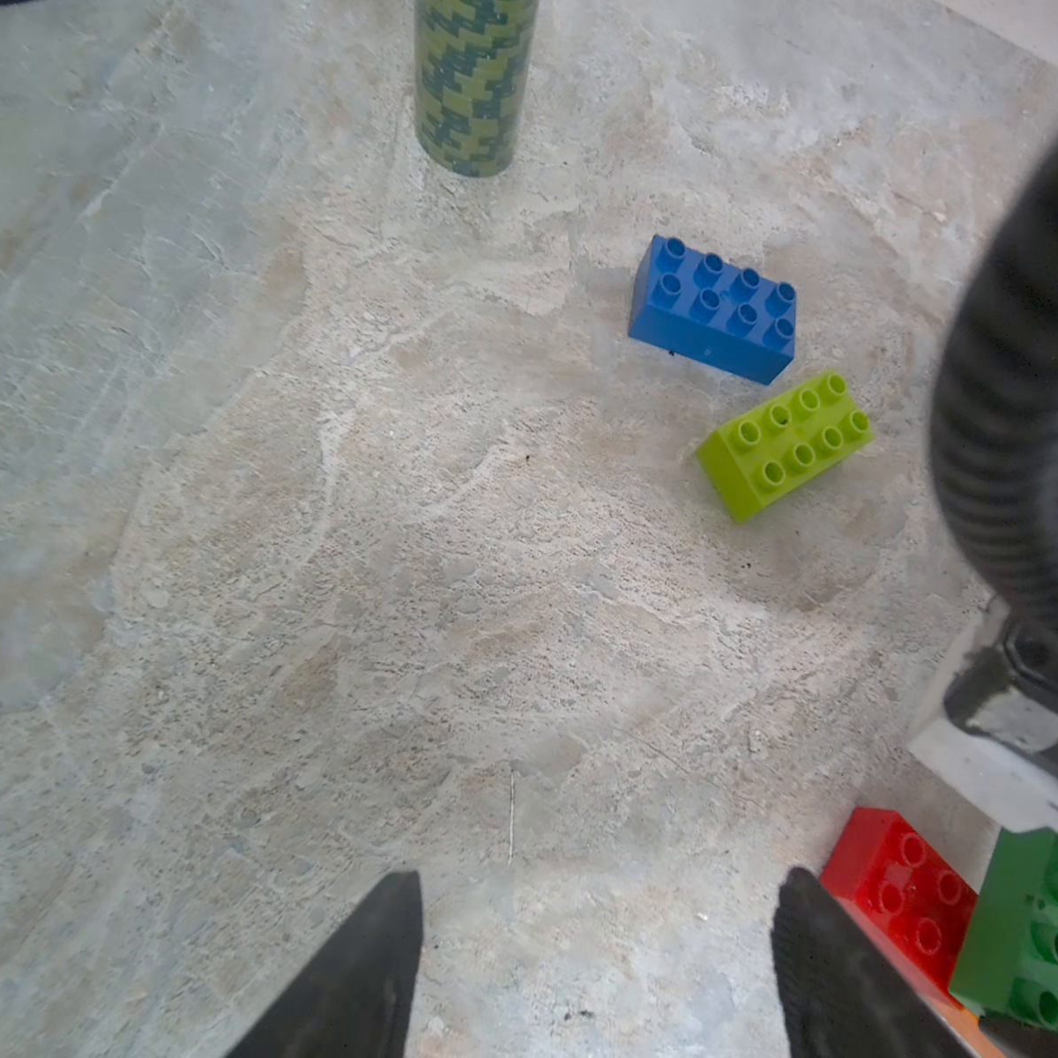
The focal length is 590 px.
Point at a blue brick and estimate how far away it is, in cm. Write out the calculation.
Location: (713, 314)
Edges: (635, 281), (794, 339)
Span in the image = sqrt((794 - 635)^2 + (339 - 281)^2) = 169 px
Actual span: about 6.3 cm
Distance from the camera = focal length * actual span / span in the image = 590 * 6.3 / 169 = 22.0 cm
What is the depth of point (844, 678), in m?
0.216
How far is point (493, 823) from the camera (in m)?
0.169
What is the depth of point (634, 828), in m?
0.180
